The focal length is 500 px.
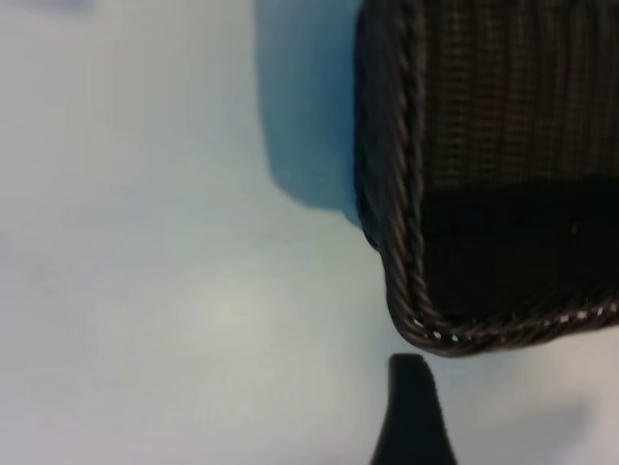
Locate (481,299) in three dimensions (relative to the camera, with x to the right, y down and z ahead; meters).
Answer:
(0.067, 0.033, 0.205)

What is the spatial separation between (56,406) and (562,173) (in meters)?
0.255

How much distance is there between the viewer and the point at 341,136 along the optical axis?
22.3 centimetres

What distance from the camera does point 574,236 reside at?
248mm

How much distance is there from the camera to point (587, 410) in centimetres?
30.9

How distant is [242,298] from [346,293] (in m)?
0.052

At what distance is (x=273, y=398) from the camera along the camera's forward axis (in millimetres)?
249

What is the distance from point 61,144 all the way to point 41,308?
0.066 meters

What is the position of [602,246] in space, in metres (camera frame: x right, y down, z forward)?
(0.136, 0.013, 0.239)

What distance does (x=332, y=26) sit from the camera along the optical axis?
8.19 inches

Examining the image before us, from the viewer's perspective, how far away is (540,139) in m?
0.239

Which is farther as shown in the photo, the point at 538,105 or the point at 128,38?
the point at 538,105

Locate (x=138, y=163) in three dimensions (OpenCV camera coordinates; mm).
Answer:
(-70, -22, 198)

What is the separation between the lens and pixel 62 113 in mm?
187

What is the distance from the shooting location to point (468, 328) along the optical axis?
0.189m

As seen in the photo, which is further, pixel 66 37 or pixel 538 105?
pixel 538 105

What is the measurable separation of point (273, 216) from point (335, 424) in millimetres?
121

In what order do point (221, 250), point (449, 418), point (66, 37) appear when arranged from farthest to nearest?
1. point (449, 418)
2. point (221, 250)
3. point (66, 37)

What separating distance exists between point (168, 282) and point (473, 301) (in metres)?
0.127

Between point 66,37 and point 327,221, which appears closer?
point 66,37

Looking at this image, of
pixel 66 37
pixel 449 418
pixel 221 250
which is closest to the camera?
pixel 66 37

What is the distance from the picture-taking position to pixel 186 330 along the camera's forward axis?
0.224 meters
